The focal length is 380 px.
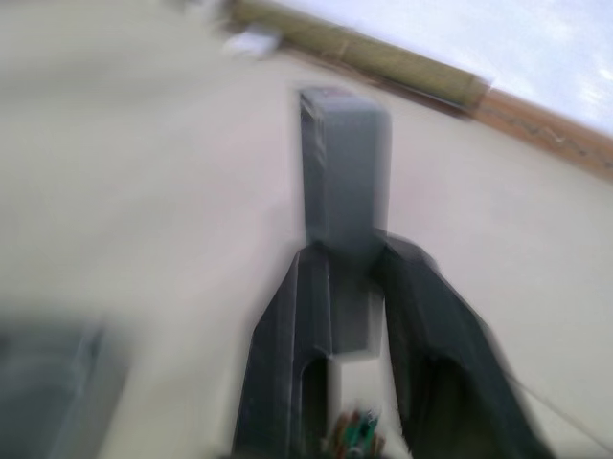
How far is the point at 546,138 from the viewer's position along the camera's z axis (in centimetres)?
43.0

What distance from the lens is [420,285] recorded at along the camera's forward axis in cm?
7.1

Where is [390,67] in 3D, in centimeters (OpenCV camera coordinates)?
(10.5, -21.0, 49.3)

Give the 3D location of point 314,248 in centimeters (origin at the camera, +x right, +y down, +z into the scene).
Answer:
(0.1, 0.5, 9.0)

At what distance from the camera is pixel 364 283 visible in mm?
93

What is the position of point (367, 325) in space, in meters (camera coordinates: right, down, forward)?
(0.015, 0.026, 0.098)

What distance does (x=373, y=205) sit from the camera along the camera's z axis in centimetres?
8.8

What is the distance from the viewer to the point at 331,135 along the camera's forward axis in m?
0.083

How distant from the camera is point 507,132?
439 millimetres

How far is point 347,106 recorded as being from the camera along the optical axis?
0.083 m

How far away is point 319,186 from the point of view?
8.8 cm

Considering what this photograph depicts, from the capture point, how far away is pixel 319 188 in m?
0.088

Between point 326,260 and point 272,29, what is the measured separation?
540 millimetres

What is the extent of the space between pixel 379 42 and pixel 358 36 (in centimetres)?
3.0
